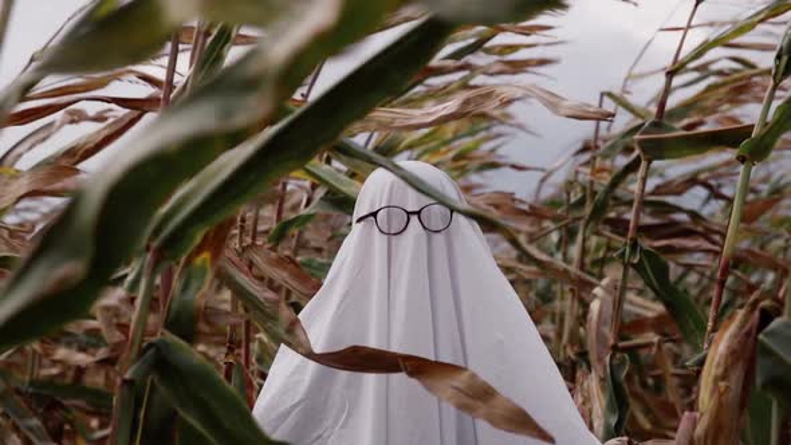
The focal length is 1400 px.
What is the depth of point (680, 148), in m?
2.19
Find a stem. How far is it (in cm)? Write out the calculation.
Location: (736, 220)
Opposite edges: (704, 349), (774, 83)
Apparent span = sqrt((774 - 704)**2 + (349 - 83)**2) = 275 px
True span ~ 40.2 cm
Depth = focal length * true span / apparent span = 1400 * 40.2 / 275 = 204.7 cm
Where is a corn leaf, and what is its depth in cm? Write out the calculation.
Location: (291, 140)
Opposite edges: (154, 241), (449, 27)
Apparent span = sqrt((449 - 154)**2 + (241 - 27)**2) = 364 px
True span ~ 37.2 cm
Depth = focal length * true span / apparent span = 1400 * 37.2 / 364 = 143.1 cm
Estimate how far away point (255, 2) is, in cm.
129.1
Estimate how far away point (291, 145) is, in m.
1.43
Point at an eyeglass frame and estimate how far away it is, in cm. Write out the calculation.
Location: (408, 217)
Opposite edges: (354, 221), (452, 217)
Apparent span = sqrt((452 - 354)**2 + (221 - 217)**2) = 98 px
True span ~ 16.4 cm
Depth = focal length * true span / apparent span = 1400 * 16.4 / 98 = 234.3 cm
